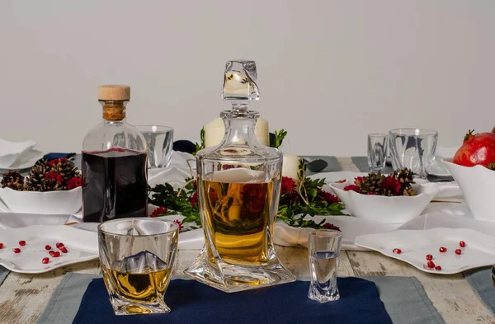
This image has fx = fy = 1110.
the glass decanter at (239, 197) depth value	4 feet
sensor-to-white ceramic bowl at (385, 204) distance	5 feet
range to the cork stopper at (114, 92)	5 feet
